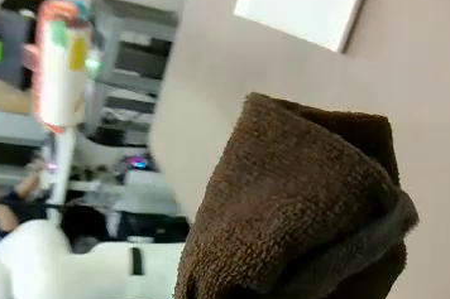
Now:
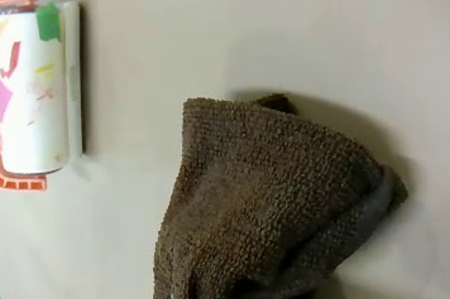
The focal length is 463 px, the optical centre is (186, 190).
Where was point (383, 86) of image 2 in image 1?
out of view
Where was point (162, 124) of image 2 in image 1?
[422, 49]
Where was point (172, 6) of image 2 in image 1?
out of view
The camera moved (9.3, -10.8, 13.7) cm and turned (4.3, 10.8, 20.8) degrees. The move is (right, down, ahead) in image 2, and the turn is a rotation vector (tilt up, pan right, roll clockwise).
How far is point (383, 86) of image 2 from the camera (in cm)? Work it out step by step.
In image 1: out of view, so can't triangulate
Estimated depth: about 13.5 cm
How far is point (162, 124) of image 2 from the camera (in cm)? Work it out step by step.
In image 1: (422, 49)
Lens distortion: too large to triangulate
Estimated depth: about 23.8 cm
